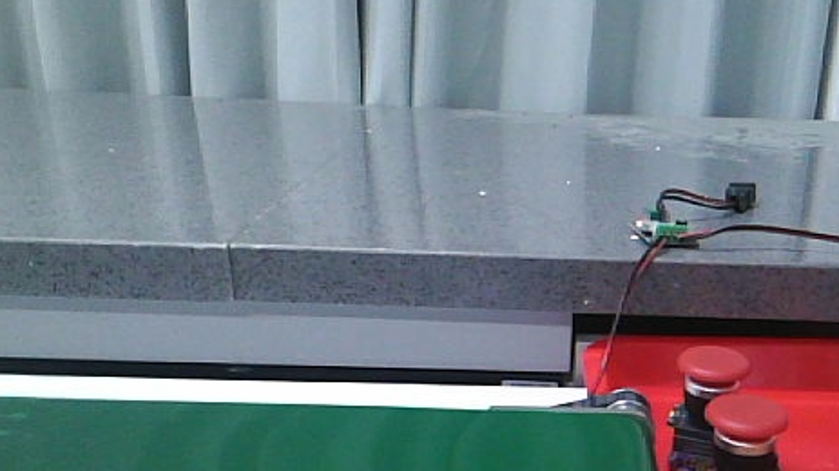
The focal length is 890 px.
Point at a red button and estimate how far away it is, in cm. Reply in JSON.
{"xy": [742, 417], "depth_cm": 40.9}
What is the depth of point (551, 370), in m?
0.619
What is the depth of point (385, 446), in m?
0.392
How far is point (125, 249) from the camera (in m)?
0.570
